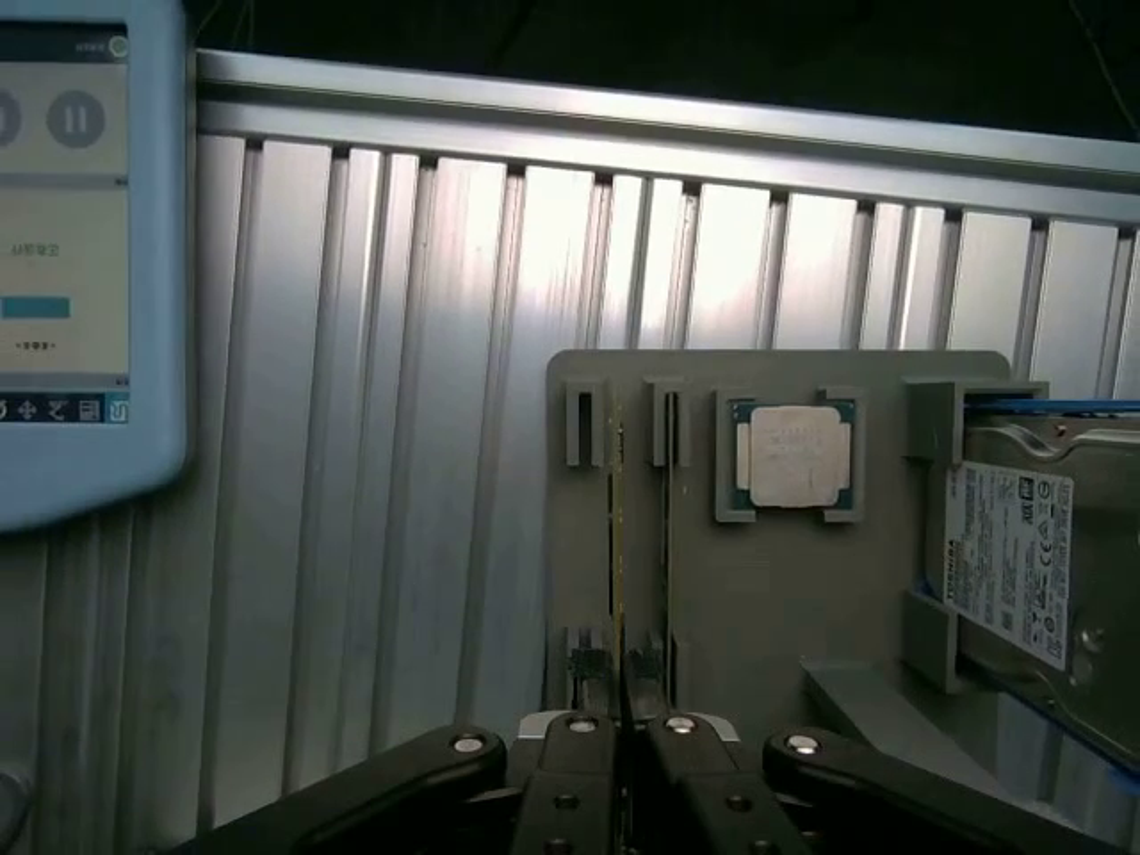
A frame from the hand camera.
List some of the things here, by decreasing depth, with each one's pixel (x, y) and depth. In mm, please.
light blue tablet device: [97, 95]; 286 mm
silver hard drive: [1042, 535]; 233 mm

